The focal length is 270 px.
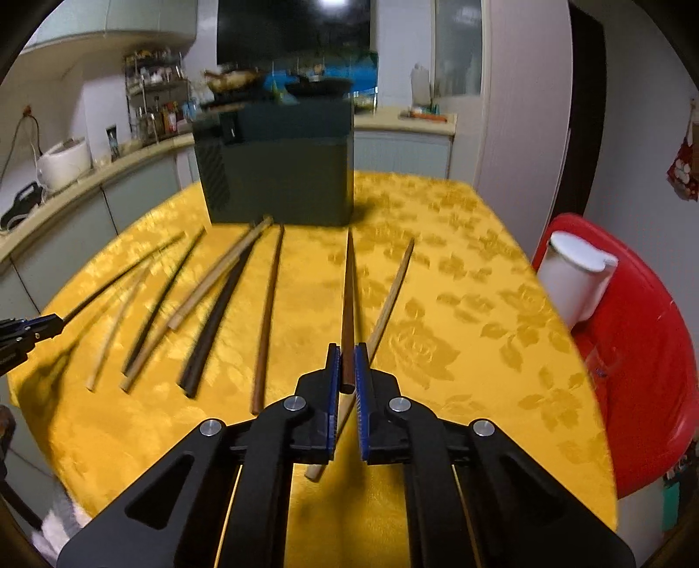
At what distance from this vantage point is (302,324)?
208mm

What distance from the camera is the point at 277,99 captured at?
4.040 ft

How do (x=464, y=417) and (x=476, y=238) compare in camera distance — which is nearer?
(x=464, y=417)

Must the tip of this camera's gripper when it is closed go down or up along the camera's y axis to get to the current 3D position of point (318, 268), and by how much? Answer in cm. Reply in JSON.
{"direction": "up", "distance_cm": 5.5}

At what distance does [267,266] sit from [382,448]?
0.774 ft

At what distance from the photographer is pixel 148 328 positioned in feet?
0.638

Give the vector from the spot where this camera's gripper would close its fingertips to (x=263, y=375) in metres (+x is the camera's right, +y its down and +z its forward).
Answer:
(-0.057, 0.023, 0.039)

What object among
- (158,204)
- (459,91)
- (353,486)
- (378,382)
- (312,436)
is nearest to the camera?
(312,436)

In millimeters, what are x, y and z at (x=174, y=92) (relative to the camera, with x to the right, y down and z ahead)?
(-1036, -1170, 1039)

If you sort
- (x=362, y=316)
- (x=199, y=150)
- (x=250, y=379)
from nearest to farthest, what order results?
(x=250, y=379), (x=362, y=316), (x=199, y=150)

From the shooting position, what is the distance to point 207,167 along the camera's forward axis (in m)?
0.301

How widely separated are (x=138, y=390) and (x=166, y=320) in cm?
7.4

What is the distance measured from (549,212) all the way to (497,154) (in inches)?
11.44

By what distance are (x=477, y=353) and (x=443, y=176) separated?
0.938 m

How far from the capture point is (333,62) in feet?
3.535

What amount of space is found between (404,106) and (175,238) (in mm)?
1397

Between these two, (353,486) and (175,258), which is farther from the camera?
(175,258)

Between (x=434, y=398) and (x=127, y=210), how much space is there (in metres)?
1.112

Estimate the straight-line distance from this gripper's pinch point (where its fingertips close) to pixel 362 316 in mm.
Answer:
87

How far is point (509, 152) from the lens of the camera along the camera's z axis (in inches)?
23.88

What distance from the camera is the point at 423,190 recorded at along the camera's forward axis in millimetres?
467

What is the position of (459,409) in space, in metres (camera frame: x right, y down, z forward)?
(0.071, 0.078, 0.148)

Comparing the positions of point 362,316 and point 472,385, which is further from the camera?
point 362,316

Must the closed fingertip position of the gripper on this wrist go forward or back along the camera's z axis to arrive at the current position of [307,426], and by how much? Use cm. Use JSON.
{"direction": "back", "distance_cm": 5.7}

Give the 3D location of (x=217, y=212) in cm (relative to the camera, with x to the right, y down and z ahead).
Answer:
(-18.6, -10.7, 34.5)

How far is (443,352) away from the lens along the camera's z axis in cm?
18.4

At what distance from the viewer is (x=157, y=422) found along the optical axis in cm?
13.1
